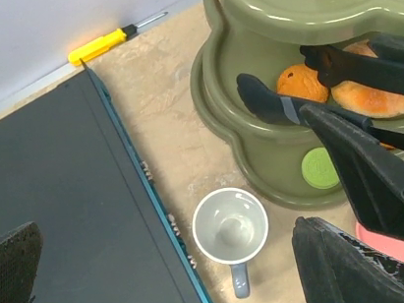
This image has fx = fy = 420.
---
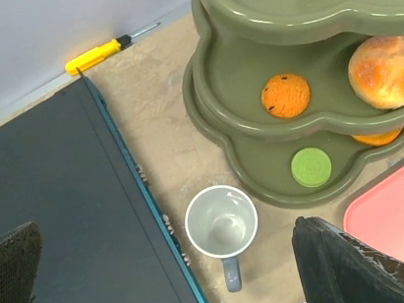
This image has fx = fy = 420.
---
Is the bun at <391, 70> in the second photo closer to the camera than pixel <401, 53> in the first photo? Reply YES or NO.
NO.
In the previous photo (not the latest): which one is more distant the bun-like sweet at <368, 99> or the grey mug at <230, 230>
The grey mug.
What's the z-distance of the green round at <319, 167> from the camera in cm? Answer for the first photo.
Approx. 45.9 cm.
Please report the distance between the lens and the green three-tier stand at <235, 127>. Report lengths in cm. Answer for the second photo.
Approx. 36.1 cm.
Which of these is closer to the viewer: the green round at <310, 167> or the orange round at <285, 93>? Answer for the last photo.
The orange round.
